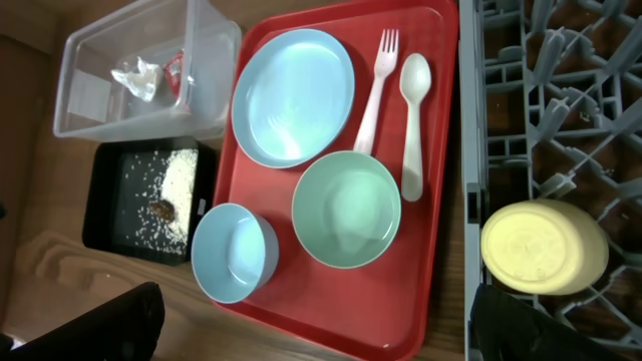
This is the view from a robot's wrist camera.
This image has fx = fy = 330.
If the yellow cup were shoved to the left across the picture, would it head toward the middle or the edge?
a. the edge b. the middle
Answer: b.
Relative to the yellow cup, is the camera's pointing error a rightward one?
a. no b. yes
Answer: a.
